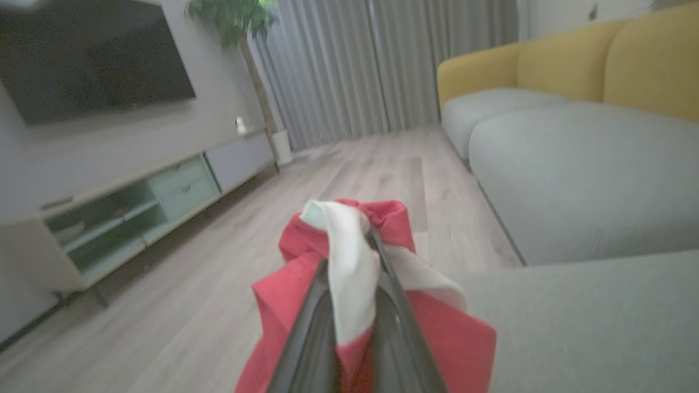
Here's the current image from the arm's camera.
Q: I'm trying to figure out if the point at <170, 48> or the point at <587, 309> is closer to the camera. Which? Reply in plain English.
A: the point at <587, 309>
Q: For the floor at <217, 288> and the point at <109, 97>, whose distance to the camera is larger? Reply in plain English.
A: I'd go with the point at <109, 97>.
Q: Is it the point at <125, 182> or the point at <301, 80> that's closer to the camera? Reply in plain English.
A: It's the point at <125, 182>.
Q: Camera-to-point at <133, 342> range? No need to be exact. Reply in plain English.
A: The depth is 3 ft.
Q: Quick one: depth of the point at <315, 162>? No need to be exact. Reply in plain English.
A: It's roughly 10 ft from the lens.
